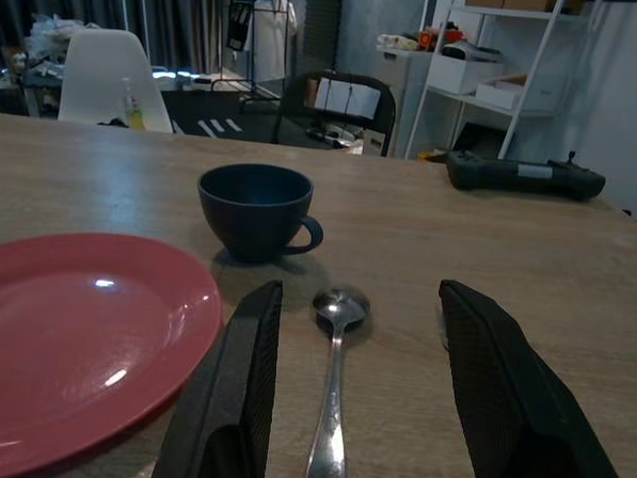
Q1. What's the range from the camera to the spoon, in inches? Leave out the unit.
A1. 9.6

Q2. Is the point at column 497, row 174 nearer to the point the photo was taken from than the point at column 345, row 377?
A2. no

Q3. Does the point at column 328, row 198 appear closer to the camera than the point at column 379, row 472 in this picture?
A3. no

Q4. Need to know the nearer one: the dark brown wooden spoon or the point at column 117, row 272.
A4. not in the image

